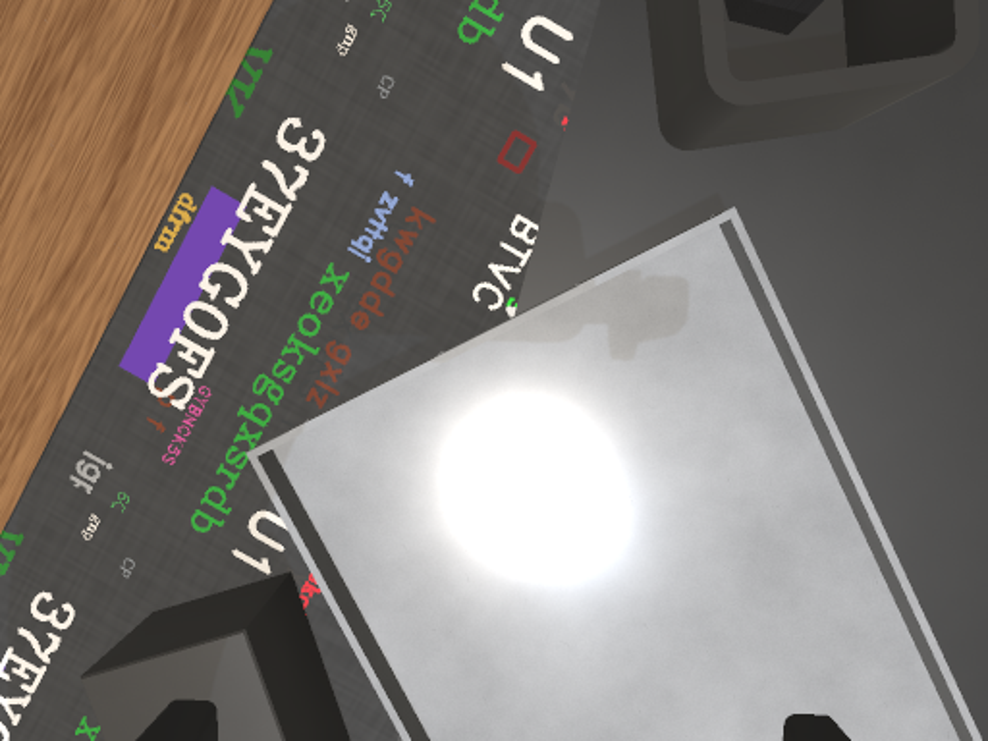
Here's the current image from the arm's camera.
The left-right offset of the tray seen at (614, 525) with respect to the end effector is 4.5 cm right.
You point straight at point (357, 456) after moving 5.8 cm left and 0.6 cm up.
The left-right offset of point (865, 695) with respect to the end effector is 14.8 cm right.
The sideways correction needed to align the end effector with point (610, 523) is 4.3 cm right.
